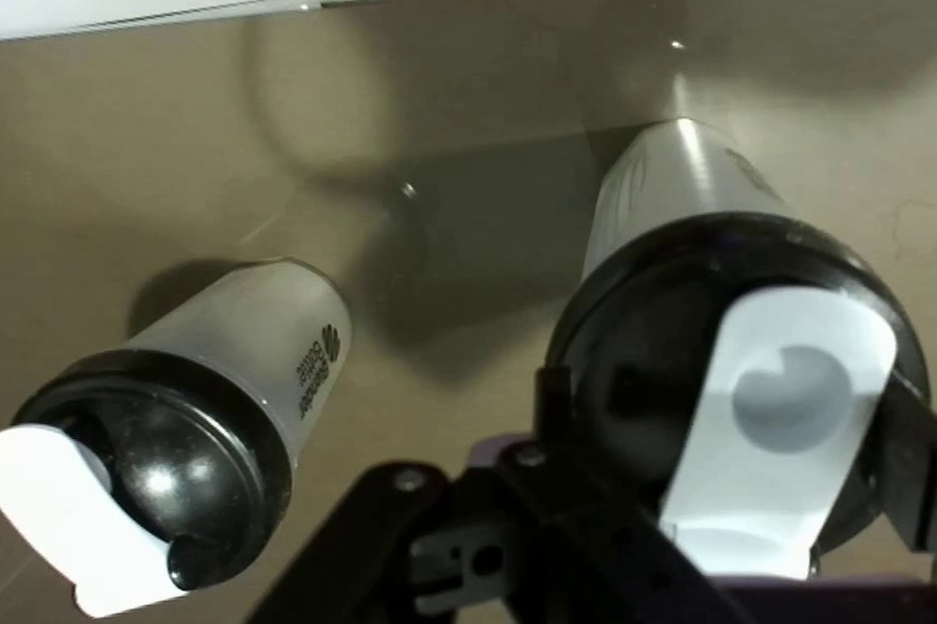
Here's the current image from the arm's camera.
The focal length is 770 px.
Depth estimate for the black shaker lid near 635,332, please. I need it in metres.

0.163 m

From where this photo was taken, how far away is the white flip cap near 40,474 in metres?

0.234 m

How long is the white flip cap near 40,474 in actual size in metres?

0.073 m

